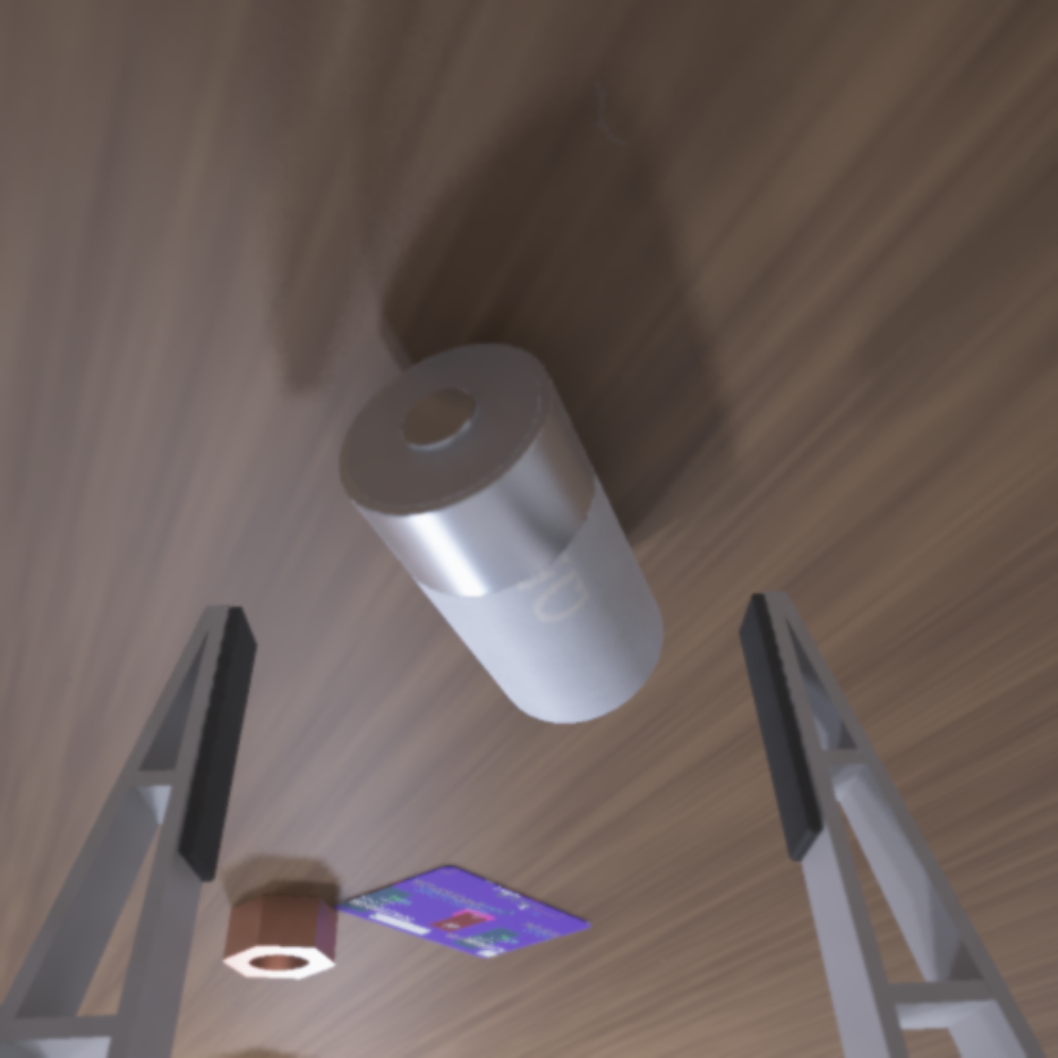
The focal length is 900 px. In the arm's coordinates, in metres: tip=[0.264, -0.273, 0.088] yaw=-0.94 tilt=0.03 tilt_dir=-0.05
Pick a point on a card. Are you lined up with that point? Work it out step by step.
Card: at (463, 911)
Going straight down, the gripper lands at: (494, 502)
Offset right in the picture ≈ -0.015 m
Offset up in the picture ≈ -0.217 m
Picture right, in the arm's axes = (cos(yaw), sin(yaw)) = (cos(-0.94), sin(-0.94)) = (0.590, -0.808)
Picture up, in the arm's axes = (-sin(yaw), cos(yaw)) = (0.808, 0.590)
Move = offset right × picture right + offset up × picture up = -0.015 × (0.590, -0.808) + (-0.217) × (0.808, 0.590) = (-0.184, -0.116) m
New position = tip + move = (0.264, -0.273) + (-0.184, -0.116) = (0.080, -0.389) m
Length of the move = √((-0.184)² + (-0.116)²) = 0.218 m
Lined up (within 0.02 m)? 0.218 ≥ 0.02, so no
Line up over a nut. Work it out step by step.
Nut: at (282, 934)
Going straight down, the gripper lands at: (494, 502)
Offset right in the picture ≈ -0.074 m
Offset up in the picture ≈ -0.194 m
Picture right, in the arm's axes = (cos(yaw), sin(yaw)) = (cos(-0.94), sin(-0.94)) = (0.590, -0.808)
Picture up, in the arm's axes = (-sin(yaw), cos(yaw)) = (0.808, 0.590)
Move = offset right × picture right + offset up × picture up = -0.074 × (0.590, -0.808) + (-0.194) × (0.808, 0.590) = (-0.200, -0.055) m
New position = tip + move = (0.264, -0.273) + (-0.200, -0.055) = (0.064, -0.328) m
Length of the move = √((-0.200)² + (-0.055)²) = 0.207 m
Lined up to begin with (within 0.02 m)? 0.207 ≥ 0.02, so no
